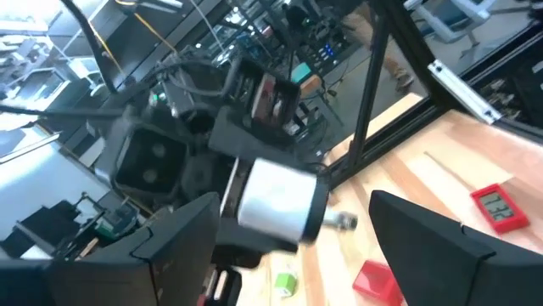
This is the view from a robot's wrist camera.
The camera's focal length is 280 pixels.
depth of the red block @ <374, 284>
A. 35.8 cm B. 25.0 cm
A
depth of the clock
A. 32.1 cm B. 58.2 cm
A
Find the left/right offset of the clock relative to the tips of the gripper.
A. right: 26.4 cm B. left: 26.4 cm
A
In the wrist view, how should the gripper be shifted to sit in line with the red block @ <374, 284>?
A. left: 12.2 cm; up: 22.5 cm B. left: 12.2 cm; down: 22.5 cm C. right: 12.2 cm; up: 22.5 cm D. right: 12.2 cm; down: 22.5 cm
D
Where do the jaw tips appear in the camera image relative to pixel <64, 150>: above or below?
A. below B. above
A
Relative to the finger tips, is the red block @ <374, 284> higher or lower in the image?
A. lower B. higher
A
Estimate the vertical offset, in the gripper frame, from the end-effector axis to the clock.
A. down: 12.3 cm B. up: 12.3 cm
A
